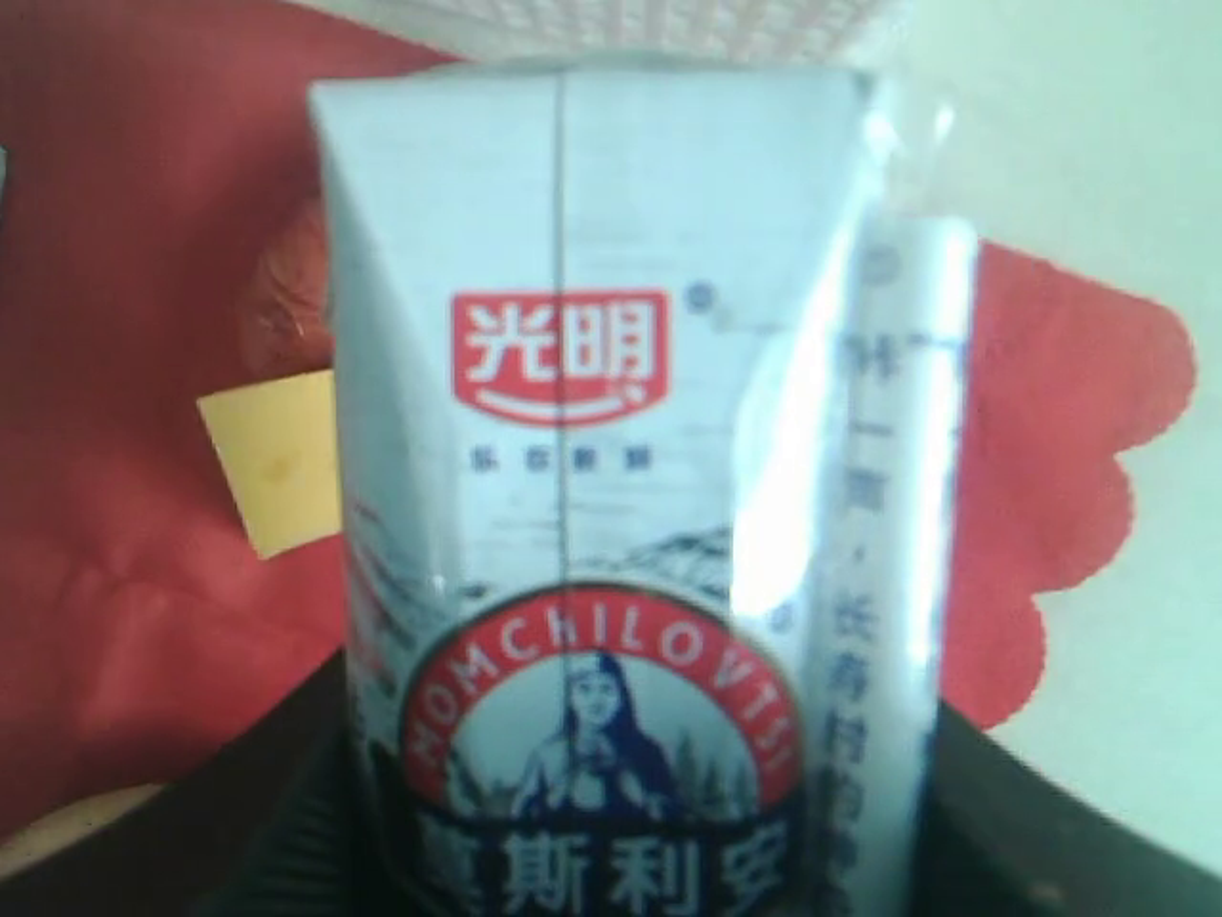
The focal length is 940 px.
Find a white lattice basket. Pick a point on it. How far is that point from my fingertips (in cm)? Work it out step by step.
Where the fingertips would meet: at (619, 686), depth ≈ 12.0 cm
White lattice basket: at (489, 29), depth ≈ 21.1 cm
Forward = object depth - fingertip depth = 21.1 - 12.0 = 9.1 cm
Right of the fingertips ≈ -2.8 cm
Down from the fingertips ≈ -12.1 cm
Distance = √(forward² + right² + down²) = √(9.1² + (-2.8)² + (-12.1)²) = 15.4 cm
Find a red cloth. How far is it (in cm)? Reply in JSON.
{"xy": [155, 132], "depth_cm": 21.3}
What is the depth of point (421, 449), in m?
0.072
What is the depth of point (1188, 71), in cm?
21.5
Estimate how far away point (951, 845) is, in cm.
7.3
